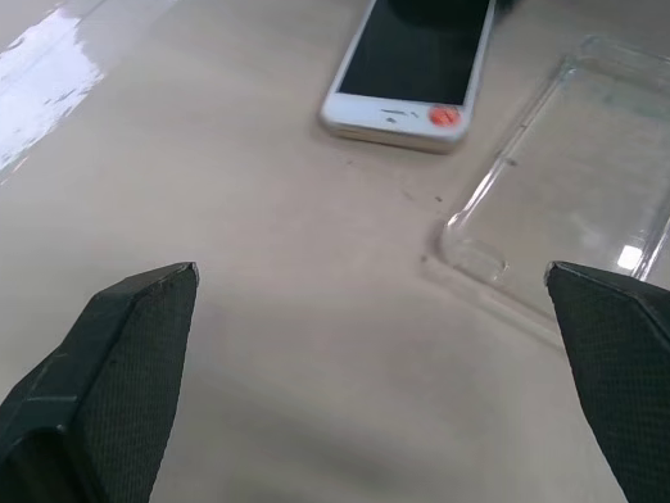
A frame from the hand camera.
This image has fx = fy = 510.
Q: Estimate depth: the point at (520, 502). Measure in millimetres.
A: Approximately 107 mm.
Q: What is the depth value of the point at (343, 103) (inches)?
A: Roughly 7.3 in.
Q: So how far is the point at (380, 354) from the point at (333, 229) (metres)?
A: Somewhere around 0.045 m.
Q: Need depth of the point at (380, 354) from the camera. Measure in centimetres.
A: Roughly 13.8 cm from the viewpoint.
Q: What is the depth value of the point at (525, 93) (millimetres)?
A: I'd estimate 191 mm.
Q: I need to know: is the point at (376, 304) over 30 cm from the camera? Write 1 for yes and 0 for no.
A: 0
